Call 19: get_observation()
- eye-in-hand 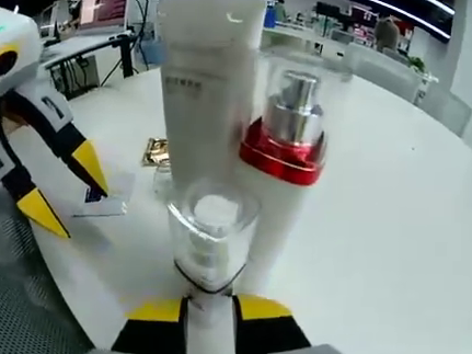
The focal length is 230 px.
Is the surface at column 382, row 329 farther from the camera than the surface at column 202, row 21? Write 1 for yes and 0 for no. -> 1
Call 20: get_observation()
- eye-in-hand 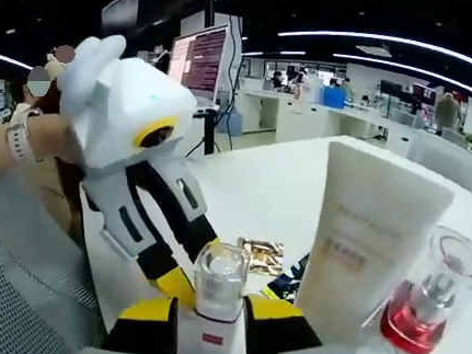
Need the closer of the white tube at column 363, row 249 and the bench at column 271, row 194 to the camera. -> The white tube
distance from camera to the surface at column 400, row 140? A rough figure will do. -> Approximately 1.82 meters
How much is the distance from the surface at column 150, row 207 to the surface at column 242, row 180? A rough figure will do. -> Approximately 0.21 meters
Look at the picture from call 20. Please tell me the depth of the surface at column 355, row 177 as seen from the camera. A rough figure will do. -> Approximately 0.09 meters
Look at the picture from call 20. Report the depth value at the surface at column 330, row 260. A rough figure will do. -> Approximately 0.10 meters
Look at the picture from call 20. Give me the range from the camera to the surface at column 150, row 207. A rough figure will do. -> Approximately 0.37 meters
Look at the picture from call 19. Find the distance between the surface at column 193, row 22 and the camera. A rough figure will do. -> Approximately 0.08 meters
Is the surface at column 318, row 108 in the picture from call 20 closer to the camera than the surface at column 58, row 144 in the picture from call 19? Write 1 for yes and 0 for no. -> 0
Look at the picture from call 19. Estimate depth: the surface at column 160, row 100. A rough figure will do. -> Approximately 0.42 meters
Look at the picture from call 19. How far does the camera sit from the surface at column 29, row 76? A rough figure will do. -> Approximately 0.11 meters
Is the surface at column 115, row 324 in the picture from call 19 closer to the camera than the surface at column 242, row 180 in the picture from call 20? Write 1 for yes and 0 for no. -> 1
